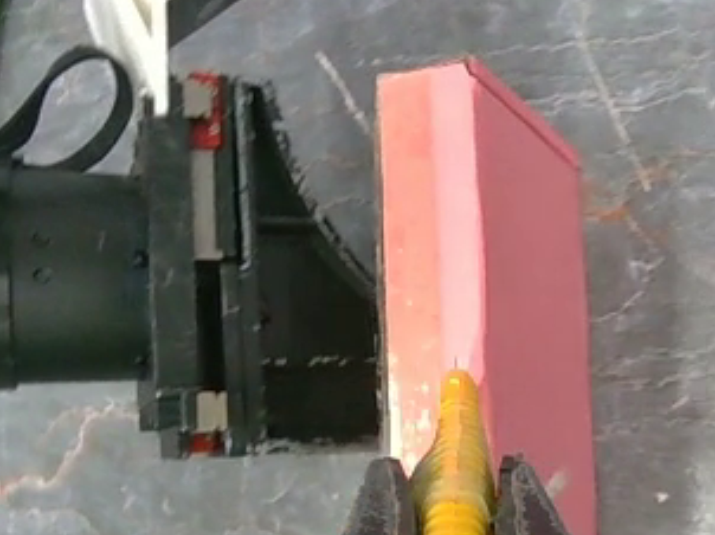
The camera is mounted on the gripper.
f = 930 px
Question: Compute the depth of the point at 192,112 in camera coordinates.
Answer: Along the camera's viewing axis, the point at 192,112 is 0.24 metres out.

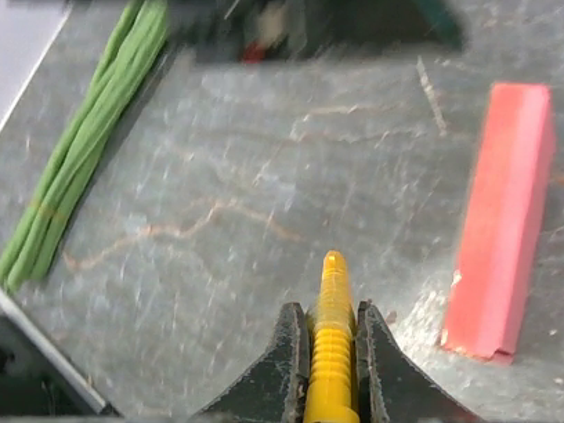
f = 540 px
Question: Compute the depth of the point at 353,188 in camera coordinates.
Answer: Along the camera's viewing axis, the point at 353,188 is 0.36 metres out.

